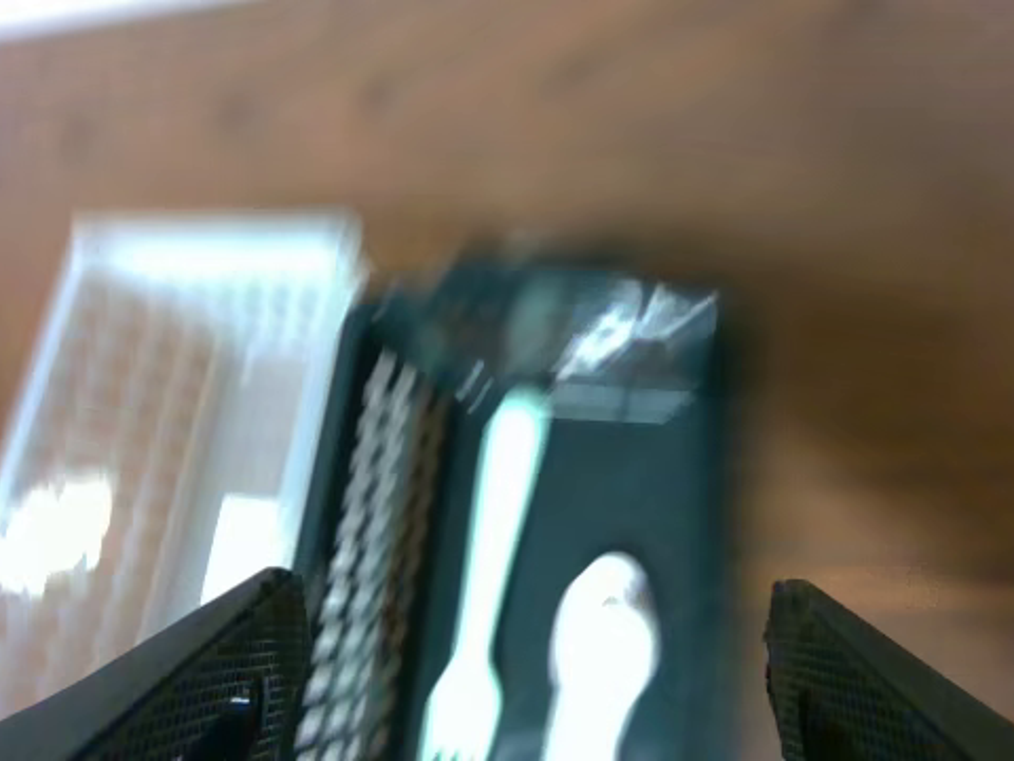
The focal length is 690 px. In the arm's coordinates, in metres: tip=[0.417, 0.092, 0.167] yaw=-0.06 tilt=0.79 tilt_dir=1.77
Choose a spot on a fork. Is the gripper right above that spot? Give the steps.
Fork: pixel (465, 694)
Spot straight below the gripper: (650, 620)
Gap right in the picture ~ -0.068 m
Gap up in the picture ~ -0.027 m
Picture right, in the arm's axes = (cos(yaw), sin(yaw)) = (cos(-0.06), sin(-0.06)) = (0.998, -0.060)
Picture up, in the arm's axes = (-sin(yaw), cos(yaw)) = (0.060, 0.998)
Move = gap right * picture right + gap up * picture up = -0.068 * (0.998, -0.060) + (-0.027) * (0.060, 0.998) = (-0.069, -0.023) m
Target = tip + move = (0.417, 0.092) + (-0.069, -0.023) = (0.348, 0.069) m
Length of the move = sqrt((-0.069)**2 + (-0.023)**2) = 0.073 m
Lined up (within 0.02 m)? 0.073 >= 0.02, so no
